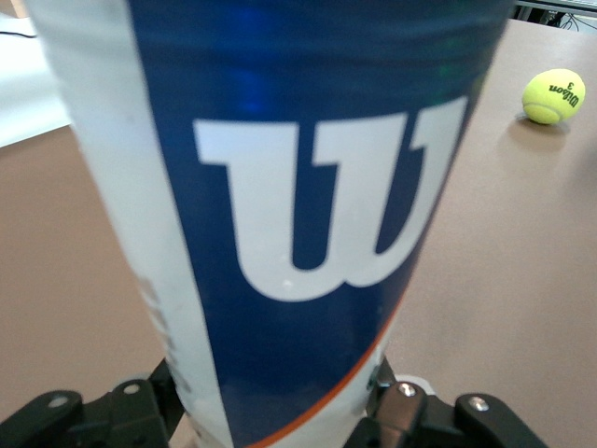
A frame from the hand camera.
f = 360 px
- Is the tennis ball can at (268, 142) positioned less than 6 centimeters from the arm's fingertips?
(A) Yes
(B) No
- B
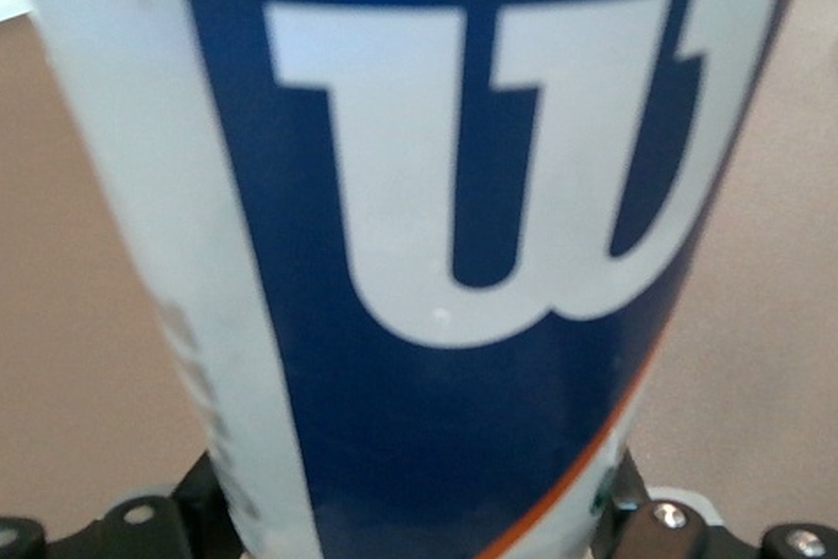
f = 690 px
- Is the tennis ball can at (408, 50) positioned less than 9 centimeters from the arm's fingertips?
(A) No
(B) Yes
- A
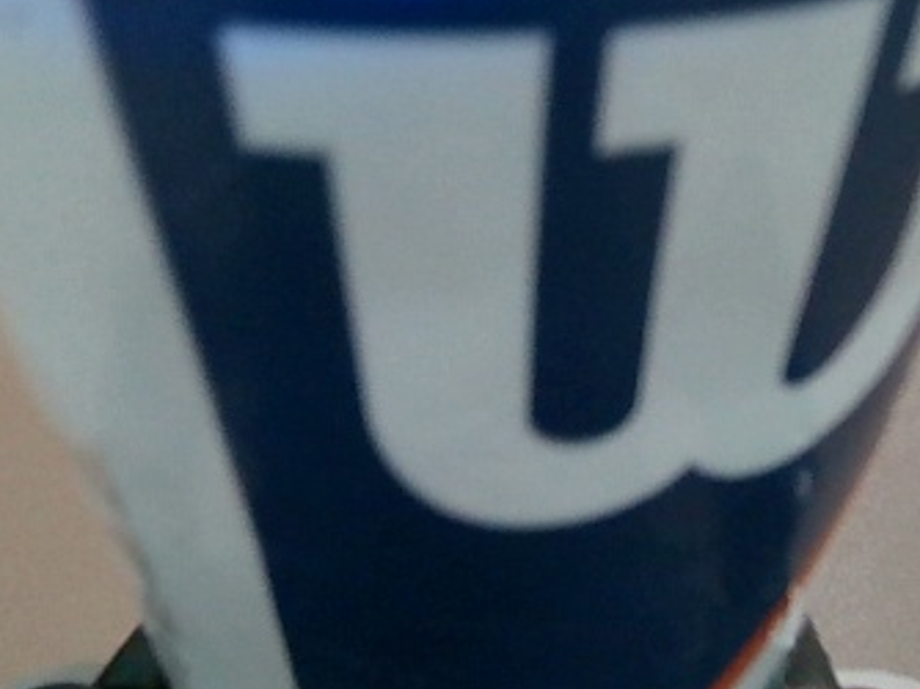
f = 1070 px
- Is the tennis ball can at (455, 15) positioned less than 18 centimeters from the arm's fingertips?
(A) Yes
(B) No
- A
